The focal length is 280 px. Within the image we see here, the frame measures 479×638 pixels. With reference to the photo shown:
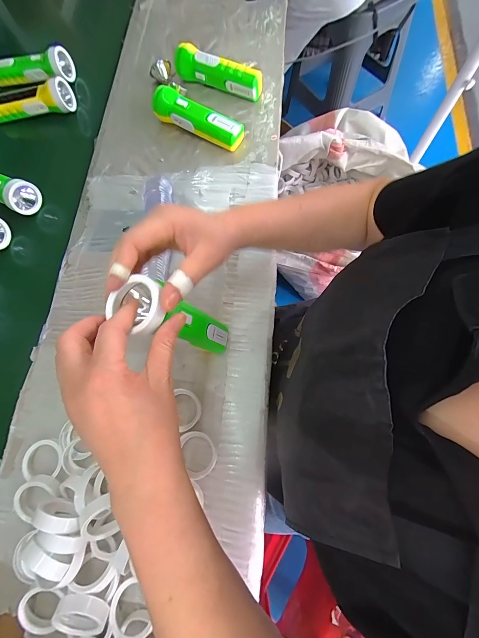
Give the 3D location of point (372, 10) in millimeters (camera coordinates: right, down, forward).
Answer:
(362, -843, 771)

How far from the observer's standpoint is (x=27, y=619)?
302mm

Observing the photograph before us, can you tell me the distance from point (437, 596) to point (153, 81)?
2.295 ft

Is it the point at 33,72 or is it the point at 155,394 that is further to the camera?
the point at 33,72

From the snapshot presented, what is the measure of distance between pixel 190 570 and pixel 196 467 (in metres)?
0.166

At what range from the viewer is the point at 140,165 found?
47.1cm

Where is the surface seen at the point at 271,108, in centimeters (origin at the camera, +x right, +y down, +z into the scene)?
(5.5, -35.9, 48.2)

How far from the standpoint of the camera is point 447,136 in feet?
3.605

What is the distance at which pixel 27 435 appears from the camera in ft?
1.202

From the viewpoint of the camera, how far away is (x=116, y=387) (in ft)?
0.605

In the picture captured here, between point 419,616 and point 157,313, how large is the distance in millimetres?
237

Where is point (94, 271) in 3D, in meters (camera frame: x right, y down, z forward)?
(-0.217, -0.072, 0.423)

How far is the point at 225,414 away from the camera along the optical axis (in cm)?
36.6

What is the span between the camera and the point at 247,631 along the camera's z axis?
19.4 cm

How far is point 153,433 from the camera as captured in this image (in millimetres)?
189

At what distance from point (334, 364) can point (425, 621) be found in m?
0.140

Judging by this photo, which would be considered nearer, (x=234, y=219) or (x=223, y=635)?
(x=223, y=635)

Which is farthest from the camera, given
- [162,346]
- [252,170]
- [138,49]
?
[138,49]

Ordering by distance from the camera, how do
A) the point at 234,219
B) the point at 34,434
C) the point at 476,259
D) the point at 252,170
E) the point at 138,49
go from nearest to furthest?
the point at 476,259
the point at 234,219
the point at 34,434
the point at 252,170
the point at 138,49

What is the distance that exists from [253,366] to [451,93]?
0.957 metres

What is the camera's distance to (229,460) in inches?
13.74

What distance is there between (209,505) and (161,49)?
0.740 metres

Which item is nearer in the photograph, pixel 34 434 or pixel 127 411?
pixel 127 411
